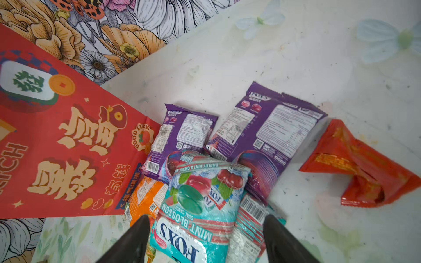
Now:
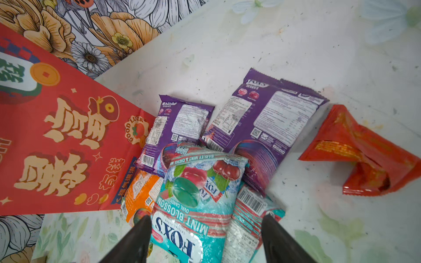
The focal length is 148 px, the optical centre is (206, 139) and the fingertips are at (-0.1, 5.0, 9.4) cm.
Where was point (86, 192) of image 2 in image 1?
[92, 197]
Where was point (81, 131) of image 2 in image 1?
[91, 138]
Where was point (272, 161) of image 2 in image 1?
[274, 172]
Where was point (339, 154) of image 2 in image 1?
[337, 167]
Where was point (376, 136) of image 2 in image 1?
[371, 150]
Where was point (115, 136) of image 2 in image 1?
[122, 143]
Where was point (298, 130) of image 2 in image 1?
[298, 142]
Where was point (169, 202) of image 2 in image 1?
[174, 208]
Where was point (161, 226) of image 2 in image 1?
[166, 232]
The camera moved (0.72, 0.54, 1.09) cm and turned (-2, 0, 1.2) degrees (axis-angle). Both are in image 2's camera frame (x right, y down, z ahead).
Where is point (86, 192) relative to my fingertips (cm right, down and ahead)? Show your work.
In image 1: (92, 197)
Lens distortion: small
Without the rotation = (92, 197) rotated by (2, 0, -1.2) degrees = (95, 193)
Parallax in x = 95 - 86 = 9 px, too small to triangulate
Depth by eye ~ 25.8 cm
Right of the camera ~ -21.0 cm
Down from the camera ~ 8.6 cm
From the fingertips = (right, down, depth) - fingertips = (-21.0, 8.6, 25.8) - (-0.1, 5.0, 9.4) = (-20.9, 3.6, 16.4) cm
Is that point where the fingertips would close? no
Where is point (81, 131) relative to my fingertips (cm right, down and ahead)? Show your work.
In image 1: (91, 138)
Lens distortion: small
Without the rotation = (91, 138) rotated by (2, 0, -1.2) degrees = (91, 135)
Parallax in x = 91 - 81 = 10 px
Pixels from centre = 91 - 206 = -115 px
Depth = (focal length * move right - pixels from centre * move ahead) / parallax = (148 * 0.72 - (-115) * 1.09) / 10 = (106.56 - (-125.35)) / 10 = 231.91 / 10 = 23.2 cm
Right of the camera = (x - centre x) * depth / focal length = (81 - 206) * 23.2 / 148 = -19.6 cm
Down from the camera = (y - centre y) * depth / focal length = (131 - 139) * 23.2 / 148 = -1.3 cm
From the fingertips = (right, down, depth) - fingertips = (-19.6, -1.3, 23.2) - (-0.1, 5.0, 9.4) = (-19.5, -6.3, 13.8) cm
Is that point where the fingertips would close? no
